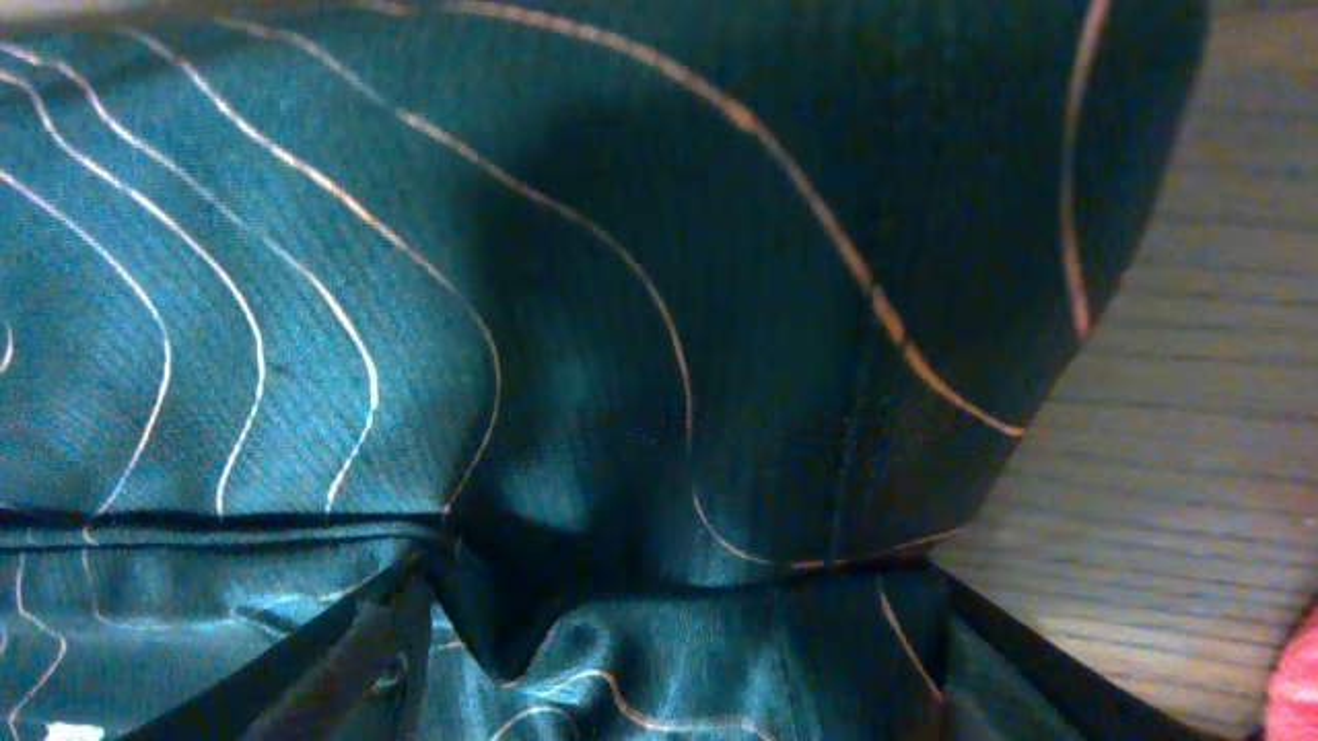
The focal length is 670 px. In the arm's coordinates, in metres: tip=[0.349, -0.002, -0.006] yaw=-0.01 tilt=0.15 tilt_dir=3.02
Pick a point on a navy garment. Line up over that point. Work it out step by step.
Navy garment: at (573, 297)
Going straight down, the gripper lands at: (651, 612)
Gap right in the image: about -0.009 m
Gap up in the image: about 0.046 m
Image right, in the arm's axes = (cos(yaw), sin(yaw)) = (cos(-0.01), sin(-0.01)) = (1.000, -0.010)
Image up, in the arm's axes = (-sin(yaw), cos(yaw)) = (0.010, 1.000)
Move = gap right * image right + gap up * image up = -0.009 * (1.000, -0.010) + 0.046 * (0.010, 1.000) = (-0.009, 0.046) m
Goal = tip + move = (0.349, -0.002) + (-0.009, 0.046) = (0.340, 0.044) m
Distance to move = sqrt((-0.009)^2 + 0.046^2) = 0.047 m
Lined up before moving (within 0.02 m)? 0.047 >= 0.02, so no
